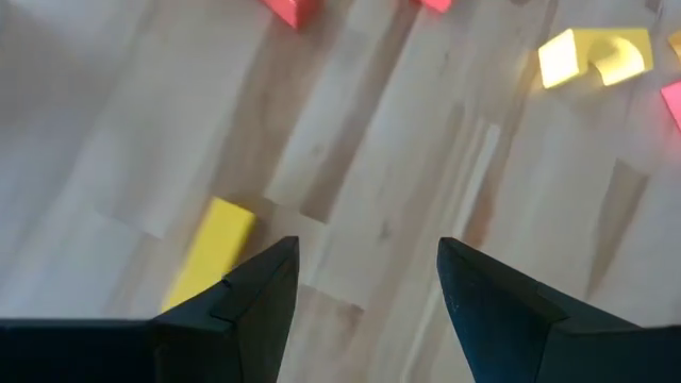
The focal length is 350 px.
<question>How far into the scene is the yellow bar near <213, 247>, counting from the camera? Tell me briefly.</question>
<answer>That's 197 millimetres.</answer>
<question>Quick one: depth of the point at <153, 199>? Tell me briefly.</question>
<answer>The point at <153, 199> sits about 207 millimetres away.</answer>
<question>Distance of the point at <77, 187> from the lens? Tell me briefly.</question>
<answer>It's about 201 millimetres away.</answer>
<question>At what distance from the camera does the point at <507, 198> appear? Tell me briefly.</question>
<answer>242 millimetres, roughly.</answer>
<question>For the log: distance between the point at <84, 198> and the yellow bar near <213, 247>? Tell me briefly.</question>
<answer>It's about 83 millimetres.</answer>
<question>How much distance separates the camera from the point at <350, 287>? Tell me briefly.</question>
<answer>That's 221 millimetres.</answer>
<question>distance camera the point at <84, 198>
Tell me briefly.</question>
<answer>I'd say 201 millimetres.</answer>
